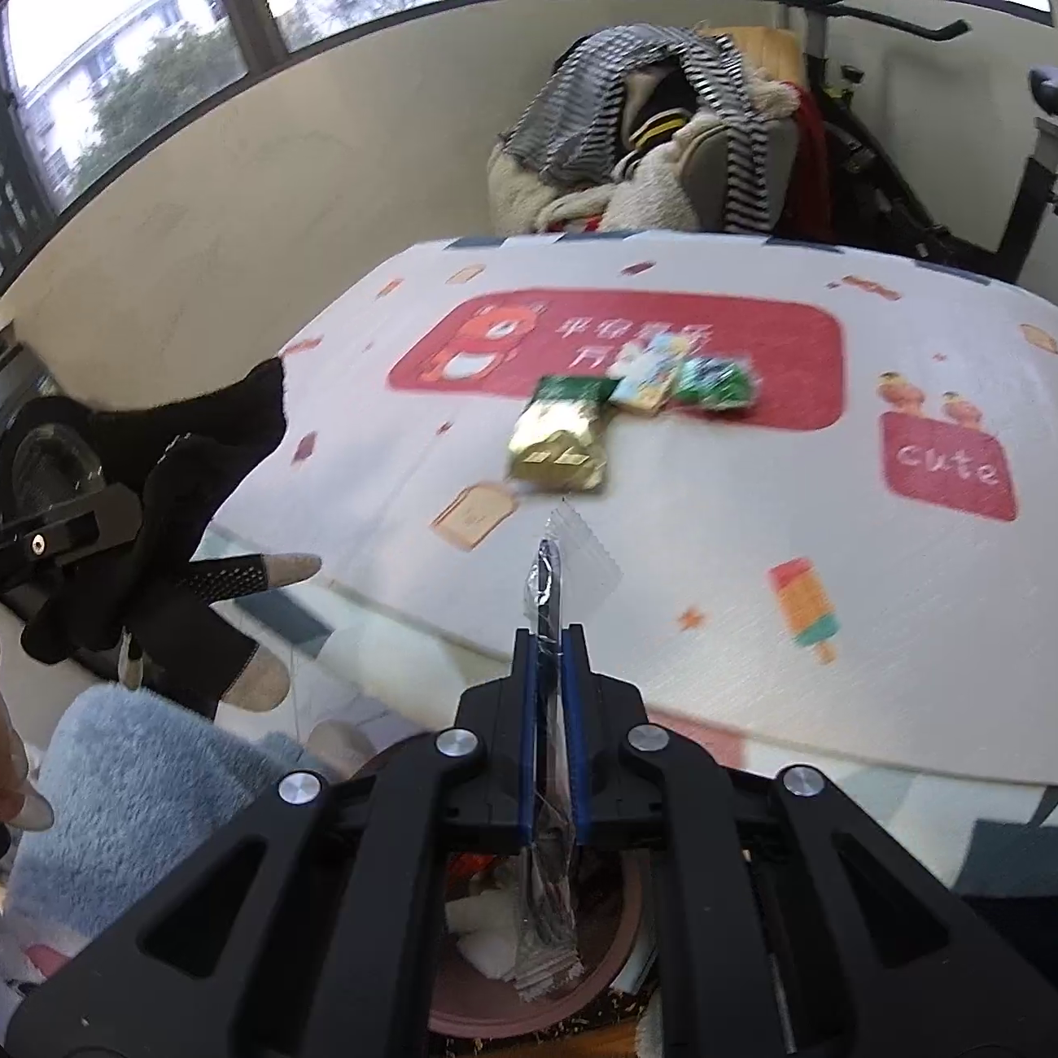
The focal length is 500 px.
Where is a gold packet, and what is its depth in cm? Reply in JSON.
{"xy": [555, 446], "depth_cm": 28.3}
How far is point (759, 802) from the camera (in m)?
0.068
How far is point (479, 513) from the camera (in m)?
0.293
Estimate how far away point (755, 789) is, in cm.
7.0
